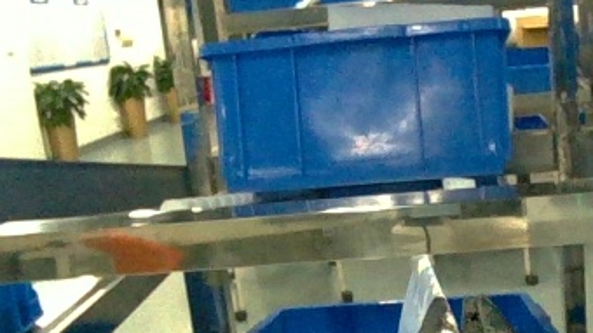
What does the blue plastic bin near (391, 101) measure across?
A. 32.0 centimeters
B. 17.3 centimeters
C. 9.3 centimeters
B.

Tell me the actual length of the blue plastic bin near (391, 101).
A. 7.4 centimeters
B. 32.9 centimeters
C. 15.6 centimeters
B.

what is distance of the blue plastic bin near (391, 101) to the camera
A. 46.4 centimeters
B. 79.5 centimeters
B.

